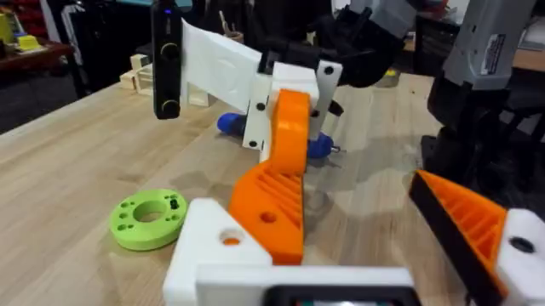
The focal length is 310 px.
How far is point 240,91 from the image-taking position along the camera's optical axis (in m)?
0.289

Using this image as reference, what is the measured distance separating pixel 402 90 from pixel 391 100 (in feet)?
0.282

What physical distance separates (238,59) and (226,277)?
216mm

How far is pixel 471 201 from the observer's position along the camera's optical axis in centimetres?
11.3

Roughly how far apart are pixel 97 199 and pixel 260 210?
1.113 ft

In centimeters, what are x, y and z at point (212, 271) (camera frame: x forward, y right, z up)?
(10.8, -2.0, -4.0)

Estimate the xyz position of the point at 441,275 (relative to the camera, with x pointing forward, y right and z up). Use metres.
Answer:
(0.329, 0.182, -0.127)

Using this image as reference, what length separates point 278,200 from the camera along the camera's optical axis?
0.546 feet

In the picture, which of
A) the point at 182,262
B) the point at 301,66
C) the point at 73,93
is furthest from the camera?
the point at 73,93

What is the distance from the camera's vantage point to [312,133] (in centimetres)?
27.3

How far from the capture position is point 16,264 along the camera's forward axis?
324mm

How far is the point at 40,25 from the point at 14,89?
95.2cm

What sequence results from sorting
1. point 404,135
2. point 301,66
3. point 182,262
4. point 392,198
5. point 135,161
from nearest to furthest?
point 182,262 → point 301,66 → point 392,198 → point 135,161 → point 404,135

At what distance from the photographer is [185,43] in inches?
12.02

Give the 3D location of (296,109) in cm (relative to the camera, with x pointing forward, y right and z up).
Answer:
(18.9, 1.6, 2.9)

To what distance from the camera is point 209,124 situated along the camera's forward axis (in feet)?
1.952

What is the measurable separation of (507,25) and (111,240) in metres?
0.499

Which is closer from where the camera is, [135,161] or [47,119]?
[135,161]

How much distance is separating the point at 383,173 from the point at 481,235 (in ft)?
1.293

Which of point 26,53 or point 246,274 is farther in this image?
point 26,53

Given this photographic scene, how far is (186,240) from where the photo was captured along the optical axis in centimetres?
12.8

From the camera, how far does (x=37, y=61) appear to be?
1269 mm

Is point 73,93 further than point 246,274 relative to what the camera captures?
Yes
